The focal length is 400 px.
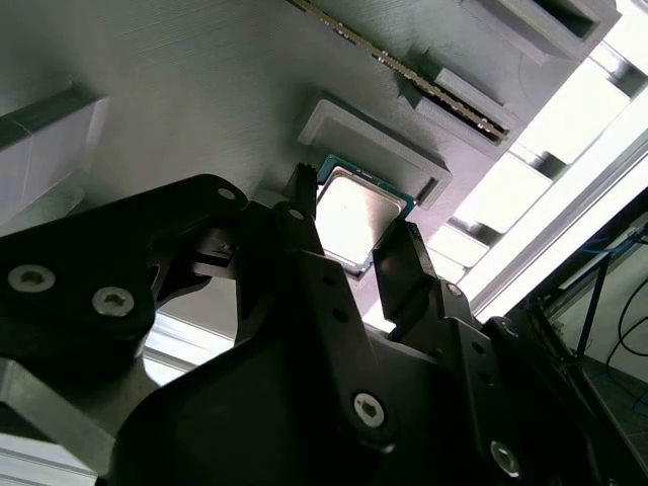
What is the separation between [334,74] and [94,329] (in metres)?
0.12

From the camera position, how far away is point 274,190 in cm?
16.7

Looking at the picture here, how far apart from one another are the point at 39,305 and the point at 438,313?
0.09m

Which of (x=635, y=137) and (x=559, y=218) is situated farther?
(x=559, y=218)

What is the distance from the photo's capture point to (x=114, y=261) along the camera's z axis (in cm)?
7.5

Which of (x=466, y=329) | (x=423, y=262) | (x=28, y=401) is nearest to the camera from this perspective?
(x=28, y=401)

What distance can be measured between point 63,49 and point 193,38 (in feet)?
0.15

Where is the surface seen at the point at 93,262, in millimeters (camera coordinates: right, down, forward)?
(-42, 4, 73)

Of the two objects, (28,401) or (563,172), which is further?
(563,172)

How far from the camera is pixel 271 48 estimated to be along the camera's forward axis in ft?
0.45

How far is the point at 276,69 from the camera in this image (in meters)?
0.14

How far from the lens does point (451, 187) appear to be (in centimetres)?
16.6

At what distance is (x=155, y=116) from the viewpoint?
0.15m

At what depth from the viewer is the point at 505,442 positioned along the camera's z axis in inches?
2.76

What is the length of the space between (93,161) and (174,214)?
9.2cm

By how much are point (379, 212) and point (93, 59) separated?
11.6cm

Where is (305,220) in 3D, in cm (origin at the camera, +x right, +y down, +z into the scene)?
(-0.5, -0.6, 11.5)

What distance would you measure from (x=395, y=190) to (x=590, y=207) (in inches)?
3.88

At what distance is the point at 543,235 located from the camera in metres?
0.19

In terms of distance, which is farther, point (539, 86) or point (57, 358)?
point (539, 86)

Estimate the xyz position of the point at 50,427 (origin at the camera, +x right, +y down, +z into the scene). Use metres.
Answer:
(-0.042, 0.029, 0.061)

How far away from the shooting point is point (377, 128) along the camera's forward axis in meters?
0.14

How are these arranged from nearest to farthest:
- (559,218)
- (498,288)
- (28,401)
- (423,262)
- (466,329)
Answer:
(28,401) < (466,329) < (423,262) < (559,218) < (498,288)
